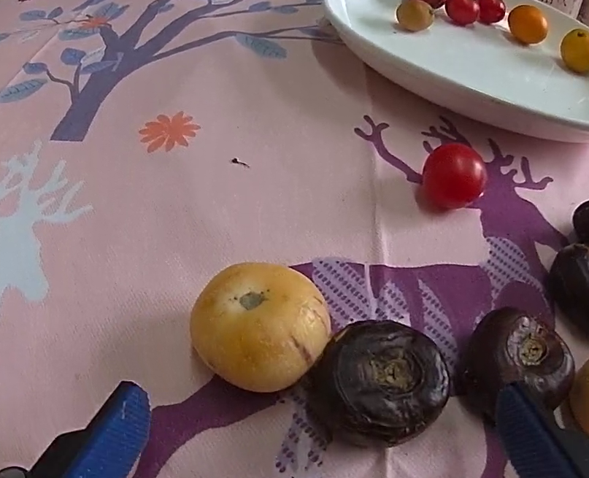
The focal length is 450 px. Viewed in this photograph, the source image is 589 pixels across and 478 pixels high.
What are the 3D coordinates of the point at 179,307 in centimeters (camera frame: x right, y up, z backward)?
(-4.3, -2.5, -16.3)

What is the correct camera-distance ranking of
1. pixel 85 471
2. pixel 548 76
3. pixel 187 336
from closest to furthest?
pixel 85 471, pixel 187 336, pixel 548 76

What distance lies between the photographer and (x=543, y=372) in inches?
4.96

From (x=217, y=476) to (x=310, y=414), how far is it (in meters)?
0.037

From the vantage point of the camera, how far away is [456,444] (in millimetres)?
131

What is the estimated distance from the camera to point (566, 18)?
328 mm

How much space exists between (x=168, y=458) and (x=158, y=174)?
0.429ft

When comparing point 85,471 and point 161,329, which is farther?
point 161,329

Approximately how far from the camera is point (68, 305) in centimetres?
16.1

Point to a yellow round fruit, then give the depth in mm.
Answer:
(260,327), 125 mm

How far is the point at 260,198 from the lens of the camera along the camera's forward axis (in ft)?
0.650

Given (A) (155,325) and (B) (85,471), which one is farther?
(A) (155,325)

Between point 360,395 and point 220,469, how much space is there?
0.050m

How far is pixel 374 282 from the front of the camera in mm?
172

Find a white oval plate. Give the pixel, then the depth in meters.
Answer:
(496,77), 0.277 meters

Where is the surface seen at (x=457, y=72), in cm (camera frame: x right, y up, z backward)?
(10.8, 11.4, -27.5)

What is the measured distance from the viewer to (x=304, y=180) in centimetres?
20.6

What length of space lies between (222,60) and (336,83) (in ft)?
0.255

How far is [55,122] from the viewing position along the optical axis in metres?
0.237
